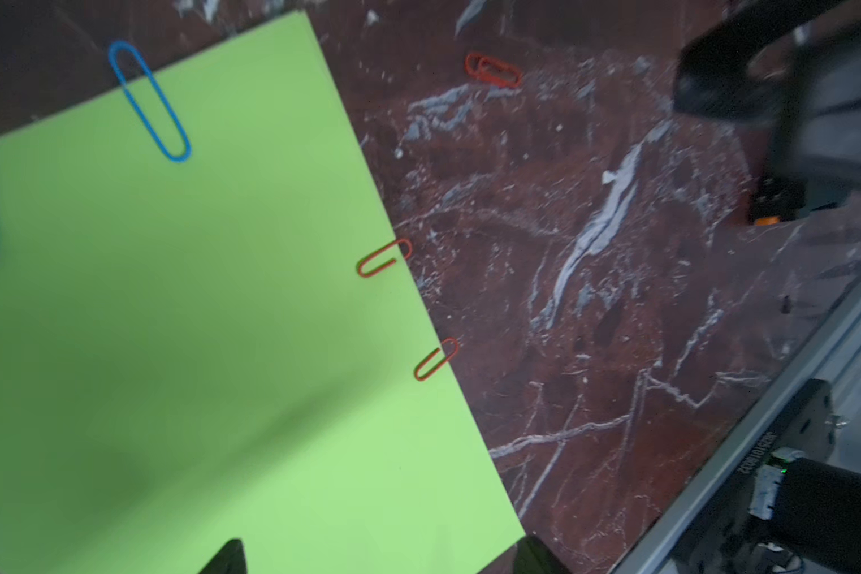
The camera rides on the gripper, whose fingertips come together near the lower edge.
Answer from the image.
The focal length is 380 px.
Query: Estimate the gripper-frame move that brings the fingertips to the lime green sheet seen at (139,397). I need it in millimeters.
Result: Move 74 millimeters left, 20 millimeters up and 34 millimeters forward.
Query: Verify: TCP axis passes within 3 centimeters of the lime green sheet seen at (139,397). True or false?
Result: false
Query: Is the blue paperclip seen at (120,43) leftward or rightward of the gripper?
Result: I'd say left.
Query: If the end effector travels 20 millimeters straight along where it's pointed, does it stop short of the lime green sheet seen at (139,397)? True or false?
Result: true
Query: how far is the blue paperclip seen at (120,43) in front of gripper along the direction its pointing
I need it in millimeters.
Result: 65 millimeters or so.
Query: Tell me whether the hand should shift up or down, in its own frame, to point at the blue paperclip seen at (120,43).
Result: To aim directly at the blue paperclip seen at (120,43), the end effector must shift, in its own frame, up.
